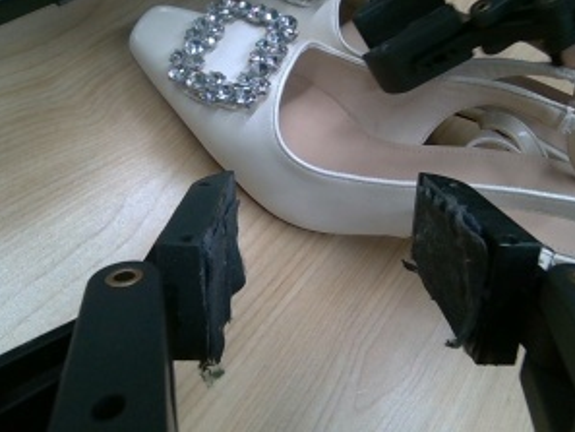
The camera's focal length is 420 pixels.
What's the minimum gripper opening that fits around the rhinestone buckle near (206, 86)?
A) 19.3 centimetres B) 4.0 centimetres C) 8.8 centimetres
B
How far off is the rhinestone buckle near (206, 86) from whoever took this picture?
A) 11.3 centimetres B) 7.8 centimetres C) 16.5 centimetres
C
